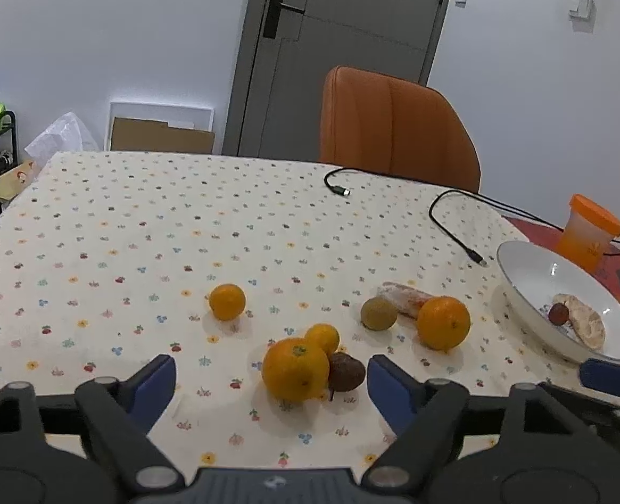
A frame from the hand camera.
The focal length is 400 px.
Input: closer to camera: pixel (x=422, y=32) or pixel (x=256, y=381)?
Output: Pixel (x=256, y=381).
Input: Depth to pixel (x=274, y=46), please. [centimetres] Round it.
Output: 152 centimeters.
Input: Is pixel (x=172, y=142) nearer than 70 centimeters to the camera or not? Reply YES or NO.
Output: NO.
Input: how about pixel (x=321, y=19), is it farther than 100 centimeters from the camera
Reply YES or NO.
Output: YES.
